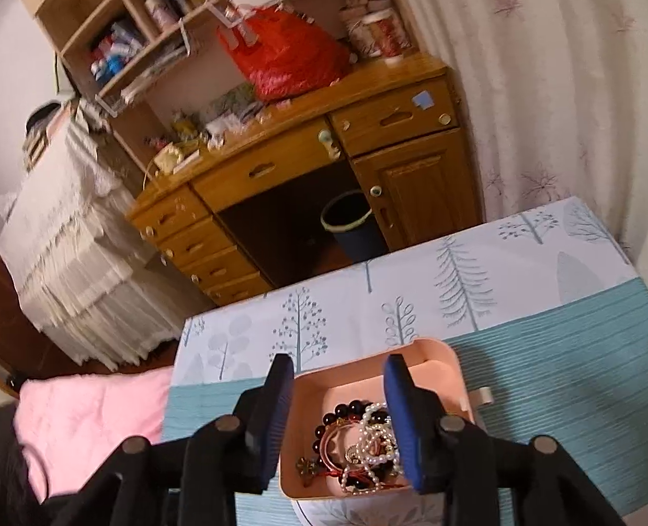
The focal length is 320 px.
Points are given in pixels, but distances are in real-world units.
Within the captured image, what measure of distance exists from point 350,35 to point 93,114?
3.319 ft

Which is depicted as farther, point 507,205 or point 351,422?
point 507,205

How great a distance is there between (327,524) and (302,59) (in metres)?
1.02

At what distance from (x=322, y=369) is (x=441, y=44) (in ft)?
2.68

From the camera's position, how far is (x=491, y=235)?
0.36 meters

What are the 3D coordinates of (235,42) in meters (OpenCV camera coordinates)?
(-0.303, -0.743, 0.861)

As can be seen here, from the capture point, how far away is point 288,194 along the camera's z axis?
144.6 cm

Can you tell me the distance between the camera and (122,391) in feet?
2.27

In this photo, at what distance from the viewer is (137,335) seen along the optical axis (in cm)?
143.4

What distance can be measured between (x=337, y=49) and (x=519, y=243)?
855 millimetres

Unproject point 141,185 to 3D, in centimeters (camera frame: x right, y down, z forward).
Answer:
(-79.3, -34.5, 120.5)

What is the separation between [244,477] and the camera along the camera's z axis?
0.07m

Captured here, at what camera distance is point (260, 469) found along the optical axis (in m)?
0.07

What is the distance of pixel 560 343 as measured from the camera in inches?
9.45

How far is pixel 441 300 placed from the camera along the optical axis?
0.34 m

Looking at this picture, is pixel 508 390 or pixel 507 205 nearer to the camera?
pixel 508 390

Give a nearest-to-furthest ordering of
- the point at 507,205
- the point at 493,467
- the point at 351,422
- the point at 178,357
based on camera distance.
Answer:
the point at 493,467
the point at 351,422
the point at 178,357
the point at 507,205

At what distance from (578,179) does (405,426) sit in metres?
0.49

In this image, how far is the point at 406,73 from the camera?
28.18 inches

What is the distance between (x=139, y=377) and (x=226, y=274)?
61.8 cm

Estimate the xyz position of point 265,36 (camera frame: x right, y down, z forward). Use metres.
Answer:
(-0.173, -0.650, 0.741)

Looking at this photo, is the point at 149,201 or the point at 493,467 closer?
the point at 493,467

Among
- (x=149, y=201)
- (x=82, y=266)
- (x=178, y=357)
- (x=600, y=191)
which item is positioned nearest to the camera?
(x=600, y=191)
